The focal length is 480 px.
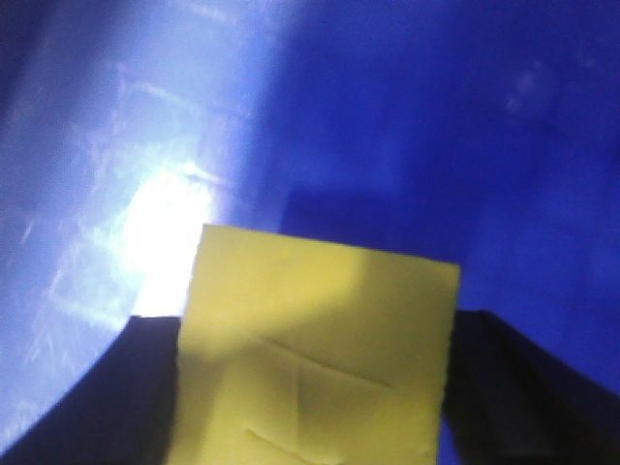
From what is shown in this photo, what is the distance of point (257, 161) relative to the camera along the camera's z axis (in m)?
0.184

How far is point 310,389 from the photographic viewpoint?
91mm

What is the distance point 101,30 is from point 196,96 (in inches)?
1.76

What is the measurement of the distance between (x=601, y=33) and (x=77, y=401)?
22.5 centimetres

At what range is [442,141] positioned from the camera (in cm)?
18.8

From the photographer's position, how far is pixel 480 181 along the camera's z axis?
188mm

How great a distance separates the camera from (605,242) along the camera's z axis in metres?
0.190

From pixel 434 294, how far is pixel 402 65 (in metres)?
0.124

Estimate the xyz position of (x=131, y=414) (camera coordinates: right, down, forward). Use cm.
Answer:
(-2.8, 3.1, 7.5)

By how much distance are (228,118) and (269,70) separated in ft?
0.083

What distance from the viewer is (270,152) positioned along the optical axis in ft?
0.606

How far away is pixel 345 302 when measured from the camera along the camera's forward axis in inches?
3.69

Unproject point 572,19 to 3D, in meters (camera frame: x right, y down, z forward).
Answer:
(0.108, -0.081, 0.199)

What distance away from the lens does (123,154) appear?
0.594 ft

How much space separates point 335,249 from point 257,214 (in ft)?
0.296

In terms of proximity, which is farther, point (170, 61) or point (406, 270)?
point (170, 61)

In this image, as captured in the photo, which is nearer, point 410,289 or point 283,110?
point 410,289

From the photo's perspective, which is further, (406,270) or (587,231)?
(587,231)

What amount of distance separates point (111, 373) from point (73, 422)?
1.3cm

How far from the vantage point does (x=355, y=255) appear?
96 mm

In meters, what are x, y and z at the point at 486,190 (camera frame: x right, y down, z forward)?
(0.069, -0.010, 0.188)
